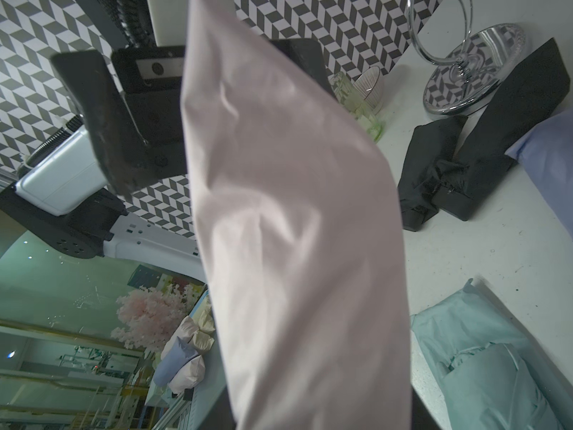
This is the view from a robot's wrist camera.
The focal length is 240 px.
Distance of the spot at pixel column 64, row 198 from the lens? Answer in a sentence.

The spot at pixel column 64, row 198 appears at a camera distance of 11.7 in.

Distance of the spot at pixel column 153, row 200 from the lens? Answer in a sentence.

The spot at pixel column 153, row 200 appears at a camera distance of 27.2 in.

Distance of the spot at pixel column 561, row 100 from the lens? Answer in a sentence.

The spot at pixel column 561, row 100 appears at a camera distance of 9.8 in.

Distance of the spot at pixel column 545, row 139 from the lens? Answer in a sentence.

The spot at pixel column 545, row 139 appears at a camera distance of 8.8 in.

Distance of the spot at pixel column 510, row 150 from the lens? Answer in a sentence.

The spot at pixel column 510, row 150 appears at a camera distance of 9.9 in.

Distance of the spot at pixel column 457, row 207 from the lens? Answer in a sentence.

The spot at pixel column 457, row 207 appears at a camera distance of 10.9 in.

